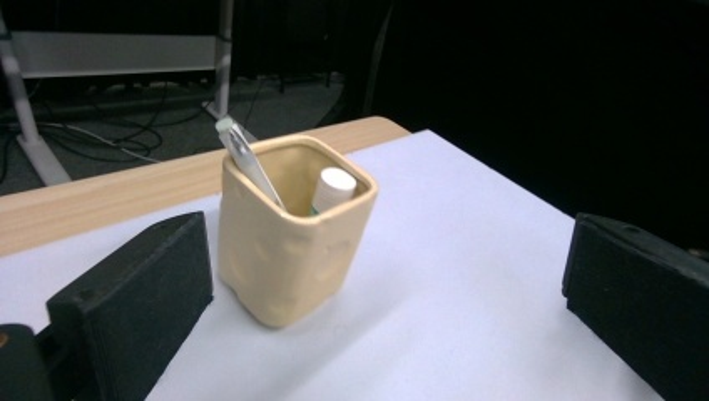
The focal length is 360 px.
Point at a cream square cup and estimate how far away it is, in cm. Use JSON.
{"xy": [286, 251], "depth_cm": 21.0}
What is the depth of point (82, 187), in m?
0.349
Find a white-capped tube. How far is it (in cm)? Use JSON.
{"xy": [335, 186], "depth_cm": 24.4}
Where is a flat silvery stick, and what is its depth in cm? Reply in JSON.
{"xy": [249, 162], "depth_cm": 21.8}
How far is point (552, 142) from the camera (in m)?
1.037
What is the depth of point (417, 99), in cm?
137.9
